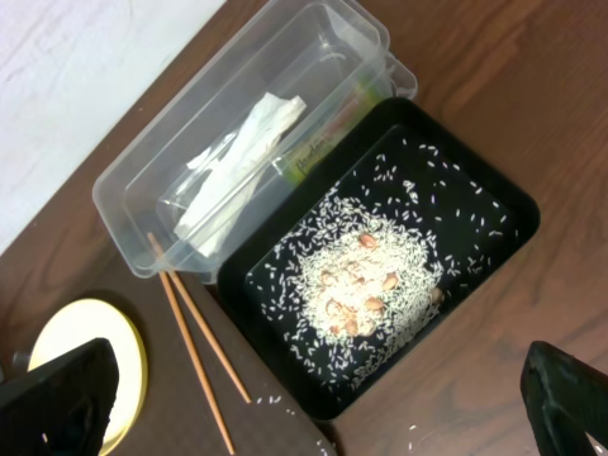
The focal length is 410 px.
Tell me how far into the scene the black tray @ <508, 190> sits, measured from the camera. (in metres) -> 0.364 metres
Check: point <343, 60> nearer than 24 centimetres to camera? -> No
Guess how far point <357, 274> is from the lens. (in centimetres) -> 40.8 centimetres
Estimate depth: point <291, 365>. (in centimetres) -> 42.1 centimetres
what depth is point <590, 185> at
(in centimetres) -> 34.9 centimetres
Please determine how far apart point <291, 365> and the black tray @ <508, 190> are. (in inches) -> 10.6 inches
